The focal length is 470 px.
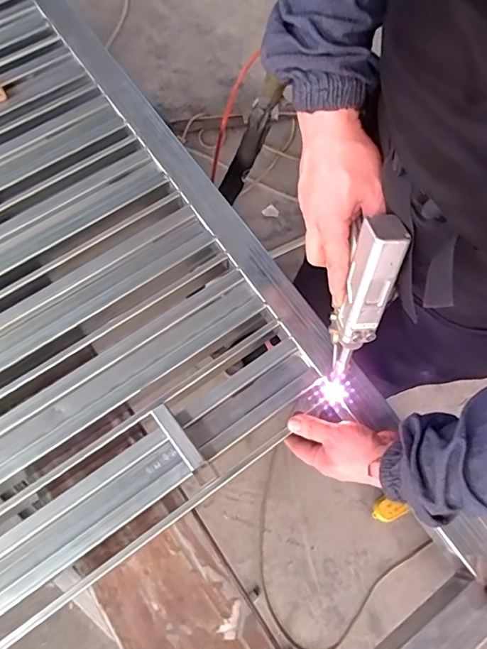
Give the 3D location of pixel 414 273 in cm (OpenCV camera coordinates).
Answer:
(15.9, -4.8, 43.6)

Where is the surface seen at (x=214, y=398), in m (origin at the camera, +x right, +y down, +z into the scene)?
(-0.036, 0.093, 0.585)

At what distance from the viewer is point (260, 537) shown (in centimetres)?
118.1

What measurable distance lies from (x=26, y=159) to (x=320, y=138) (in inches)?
18.79

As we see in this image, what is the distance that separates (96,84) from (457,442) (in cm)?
70.7

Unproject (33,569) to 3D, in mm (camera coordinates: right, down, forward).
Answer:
(-231, 269, 514)

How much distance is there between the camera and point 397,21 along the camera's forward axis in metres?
0.333

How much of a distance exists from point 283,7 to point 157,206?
323mm

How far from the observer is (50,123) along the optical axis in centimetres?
71.1

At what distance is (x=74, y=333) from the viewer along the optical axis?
2.063ft

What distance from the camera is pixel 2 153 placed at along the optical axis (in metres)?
0.689

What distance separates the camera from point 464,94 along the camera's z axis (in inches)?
11.01

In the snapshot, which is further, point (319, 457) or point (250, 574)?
point (250, 574)

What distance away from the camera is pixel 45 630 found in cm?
107.2

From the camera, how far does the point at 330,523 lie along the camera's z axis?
1.202m

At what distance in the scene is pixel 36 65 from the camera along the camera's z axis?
0.741m

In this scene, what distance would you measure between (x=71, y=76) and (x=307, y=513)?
3.557 feet

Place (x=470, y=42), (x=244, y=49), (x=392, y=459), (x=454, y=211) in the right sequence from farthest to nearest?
(x=244, y=49)
(x=392, y=459)
(x=454, y=211)
(x=470, y=42)

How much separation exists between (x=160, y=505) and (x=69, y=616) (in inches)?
29.66

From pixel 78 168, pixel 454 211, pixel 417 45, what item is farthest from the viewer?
pixel 78 168

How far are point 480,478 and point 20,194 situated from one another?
0.663 metres

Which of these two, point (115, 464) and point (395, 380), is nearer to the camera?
point (115, 464)

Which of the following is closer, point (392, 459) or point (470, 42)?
point (470, 42)
